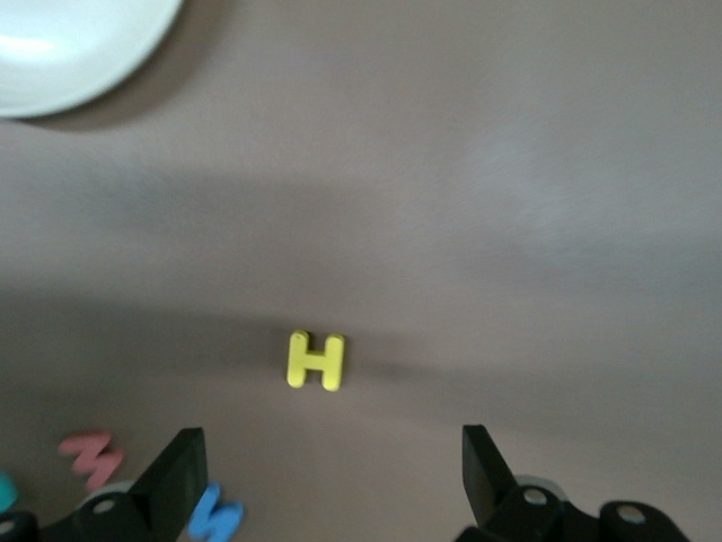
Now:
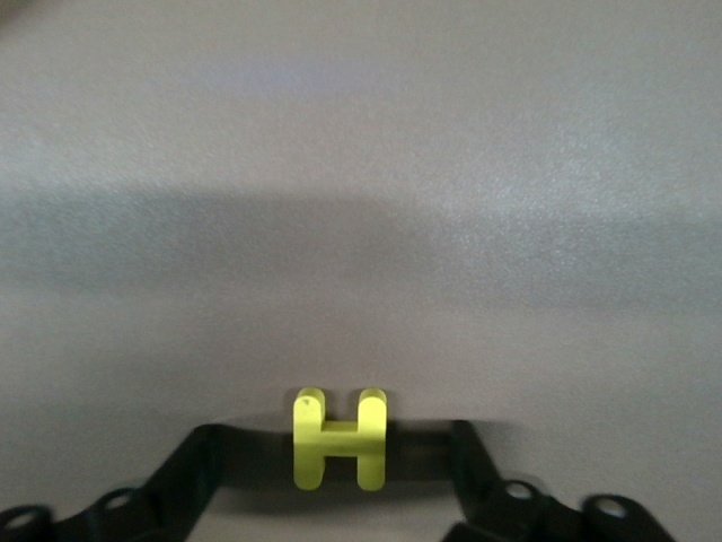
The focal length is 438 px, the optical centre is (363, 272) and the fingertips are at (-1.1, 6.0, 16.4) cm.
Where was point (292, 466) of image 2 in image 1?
[286, 371]
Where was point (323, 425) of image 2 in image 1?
[307, 351]
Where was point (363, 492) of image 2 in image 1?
[328, 391]
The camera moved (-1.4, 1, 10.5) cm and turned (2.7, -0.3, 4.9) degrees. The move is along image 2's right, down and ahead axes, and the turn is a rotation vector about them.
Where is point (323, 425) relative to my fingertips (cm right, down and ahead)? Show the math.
Same point in image 1: (307, 351)
Lens distortion: small
Corrected for the turn = (307, 351) rotated by (-2.7, 0.3, -4.9) degrees = (317, 377)
Disparity in y = 377 − 425 = -48 px
Pixels from centre = 377 − 272 = 105 px
Depth = (focal length × move down − pixels from centre × move ahead) ÷ disparity = (438 × 1 − 105 × 10.5) ÷ (-48) = (438 − 1102.5) ÷ (-48) = -664.5 ÷ (-48) = 13.8 cm
Right of the camera = (x − centre x) × depth ÷ focal length = (323 − 363) × 13.8 ÷ 438 = -1.3 cm
Down from the camera = (y − centre y) × depth ÷ focal length = (425 − 272) × 13.8 ÷ 438 = 4.8 cm
From the fingertips = (right, down, depth) − fingertips = (-1.3, 4.8, 13.8) − (-1.1, 6.0, 16.4) = (-0.2, -1.2, -2.6) cm
Between the fingers? maybe
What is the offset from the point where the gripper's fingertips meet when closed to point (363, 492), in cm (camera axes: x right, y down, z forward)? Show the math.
Same point in image 1: (328, 391)
Lens distortion: small
Corrected for the turn = (328, 391) rotated by (-2.7, 0.3, -4.9) degrees = (341, 416)
Disparity in y = 416 − 492 = -76 px
Pixels from centre = 416 − 272 = 144 px
Depth = (focal length × move down − pixels from centre × move ahead) ÷ disparity = (438 × 1 − 144 × 10.5) ÷ (-76) = (438 − 1512) ÷ (-76) = -1074 ÷ (-76) = 14.1 cm
Right of the camera = (x − centre x) × depth ÷ focal length = (363 − 363) × 14.1 ÷ 438 = 0.0 cm
Down from the camera = (y − centre y) × depth ÷ focal length = (492 − 272) × 14.1 ÷ 438 = 7.1 cm
From the fingertips = (right, down, depth) − fingertips = (0.0, 7.1, 14.1) − (-1.1, 6.0, 16.4) = (1.1, 1.1, -2.3) cm
Between the fingers? yes
